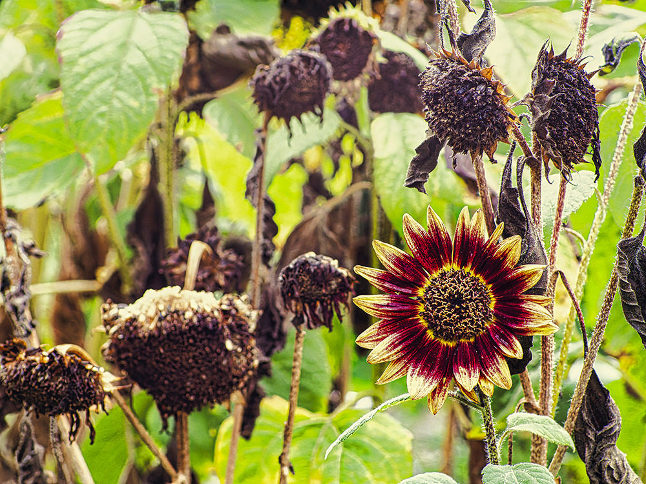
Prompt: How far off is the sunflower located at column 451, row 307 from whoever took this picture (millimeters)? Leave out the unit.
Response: 494

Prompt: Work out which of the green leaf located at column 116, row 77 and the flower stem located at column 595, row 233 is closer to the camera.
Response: flower stem

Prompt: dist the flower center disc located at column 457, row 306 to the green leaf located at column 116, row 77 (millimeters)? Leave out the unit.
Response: 344

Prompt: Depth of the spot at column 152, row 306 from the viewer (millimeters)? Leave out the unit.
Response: 595

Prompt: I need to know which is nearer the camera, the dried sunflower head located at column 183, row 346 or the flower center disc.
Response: flower center disc

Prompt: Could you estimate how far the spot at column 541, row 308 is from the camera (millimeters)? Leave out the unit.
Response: 472

